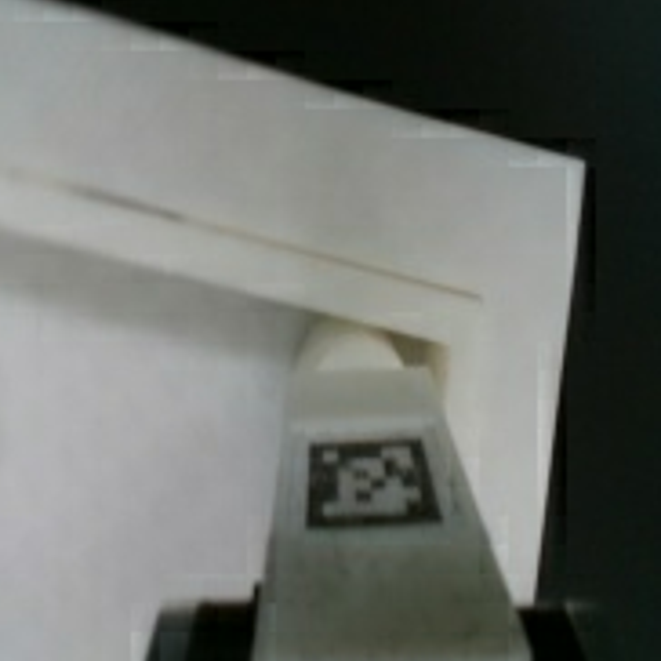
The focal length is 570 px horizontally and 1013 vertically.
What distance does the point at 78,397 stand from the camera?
15.7 centimetres

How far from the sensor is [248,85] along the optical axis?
12.3 cm

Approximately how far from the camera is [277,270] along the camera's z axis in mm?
128

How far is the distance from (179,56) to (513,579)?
0.103 metres

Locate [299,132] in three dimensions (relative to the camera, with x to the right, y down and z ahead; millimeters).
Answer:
(-7, -24, 125)

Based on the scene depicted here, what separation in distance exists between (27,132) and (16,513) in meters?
0.067

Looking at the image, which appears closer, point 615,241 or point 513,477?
point 513,477

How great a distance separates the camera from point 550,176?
0.422ft

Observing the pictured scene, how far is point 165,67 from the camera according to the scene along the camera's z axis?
12.2 cm

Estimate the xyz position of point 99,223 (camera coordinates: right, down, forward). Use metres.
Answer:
(-0.050, -0.013, 0.126)

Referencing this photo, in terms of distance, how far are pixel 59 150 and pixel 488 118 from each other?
105 mm

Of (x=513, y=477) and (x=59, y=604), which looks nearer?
(x=513, y=477)

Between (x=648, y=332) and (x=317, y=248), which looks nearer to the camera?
(x=317, y=248)

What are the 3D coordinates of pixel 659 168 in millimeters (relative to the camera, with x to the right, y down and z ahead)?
(91, -25, 158)

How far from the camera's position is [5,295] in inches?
6.00

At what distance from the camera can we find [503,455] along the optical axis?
13.5 centimetres

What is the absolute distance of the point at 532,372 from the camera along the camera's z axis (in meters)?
0.133

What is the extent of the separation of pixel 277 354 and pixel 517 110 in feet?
0.246

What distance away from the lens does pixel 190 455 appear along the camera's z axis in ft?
0.524
